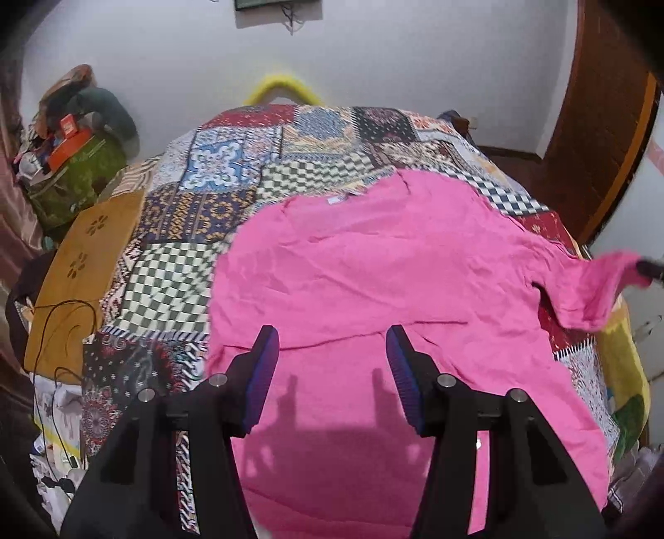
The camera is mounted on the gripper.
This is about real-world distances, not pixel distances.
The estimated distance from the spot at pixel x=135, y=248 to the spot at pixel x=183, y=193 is 14.5 cm.
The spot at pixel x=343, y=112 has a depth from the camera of 56.2 cm.
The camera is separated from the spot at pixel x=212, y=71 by 89.6 cm.
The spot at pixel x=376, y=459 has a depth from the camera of 12.7 cm.
